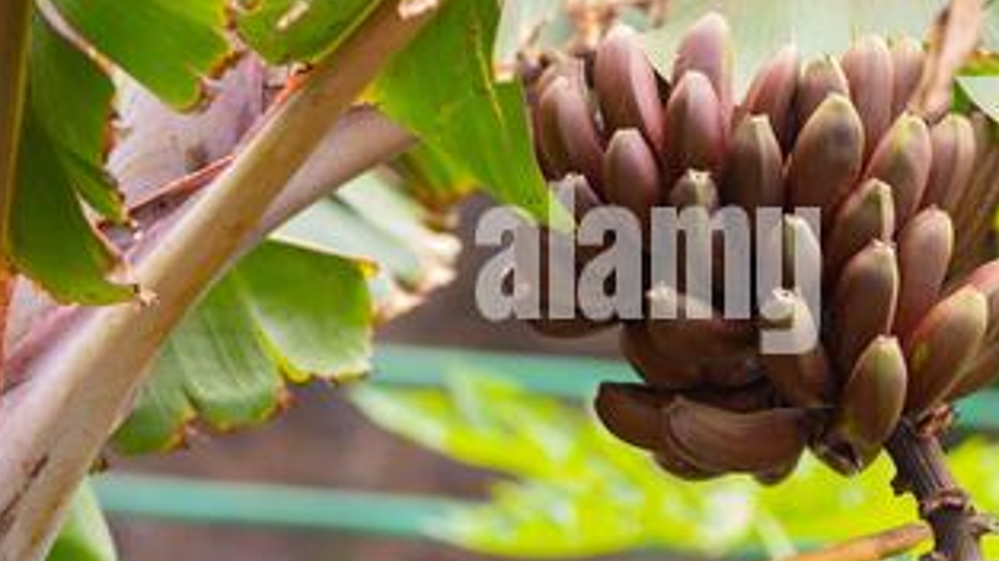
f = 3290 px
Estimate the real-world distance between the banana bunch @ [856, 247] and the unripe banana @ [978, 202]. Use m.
0.171 m.
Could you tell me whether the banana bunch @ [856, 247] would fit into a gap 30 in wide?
Yes.
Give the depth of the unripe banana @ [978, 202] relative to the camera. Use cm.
247.7 cm.
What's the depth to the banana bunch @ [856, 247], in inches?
92.3 in.
